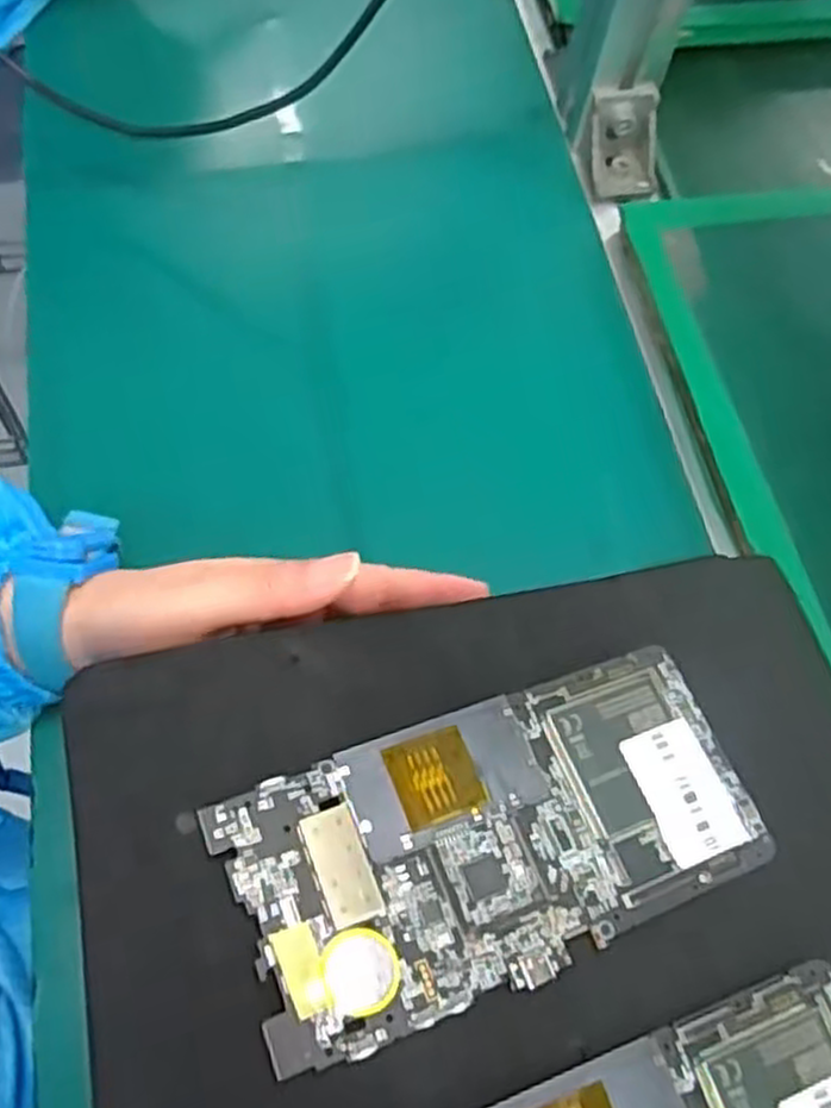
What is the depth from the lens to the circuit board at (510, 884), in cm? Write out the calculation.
Opposite edges: (262, 1033), (765, 825)
Physical span parallel to the image plane: about 15.6 cm
Span in the image = sqrt((765 - 262)^2 + (1033 - 825)^2) = 544 px
Focal length: about 890 px
Distance = focal length * physical span / span in the image = 890 * 15.6 / 544 = 25.5 cm
